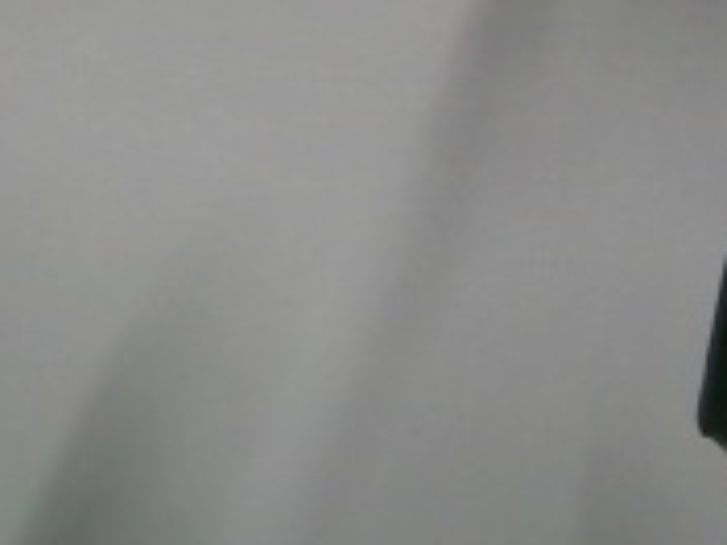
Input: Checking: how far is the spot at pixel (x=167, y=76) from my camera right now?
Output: 7.9 in.
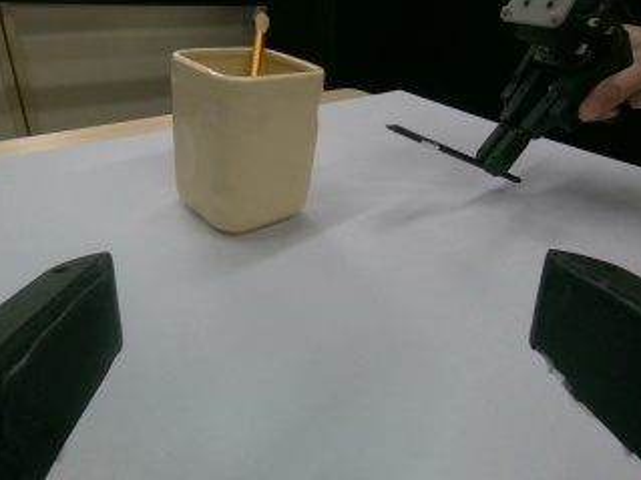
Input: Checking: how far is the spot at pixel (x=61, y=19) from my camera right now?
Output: 47.7 in.
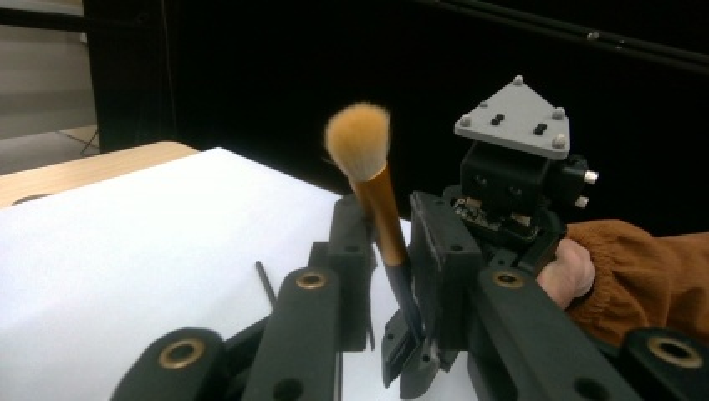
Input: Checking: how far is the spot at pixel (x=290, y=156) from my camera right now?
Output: 49.0 in.
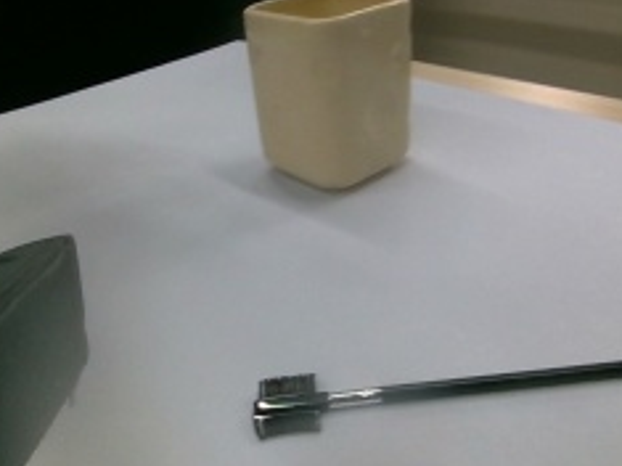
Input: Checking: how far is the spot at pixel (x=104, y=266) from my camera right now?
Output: 12.7 in.
